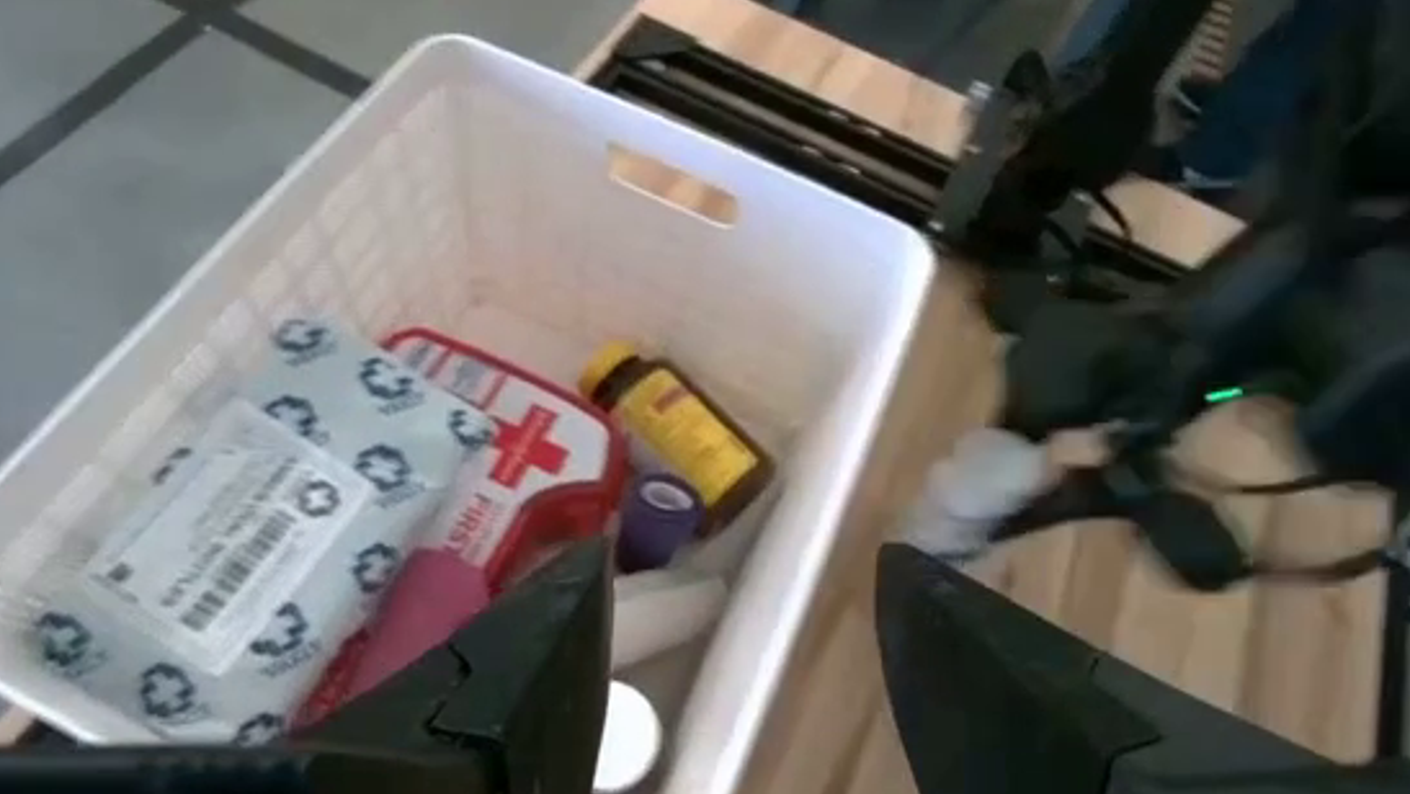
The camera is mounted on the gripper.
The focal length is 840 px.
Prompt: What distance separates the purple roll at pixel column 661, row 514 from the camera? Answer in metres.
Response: 0.473 m

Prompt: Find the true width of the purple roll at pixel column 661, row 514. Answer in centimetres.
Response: 4.3 cm

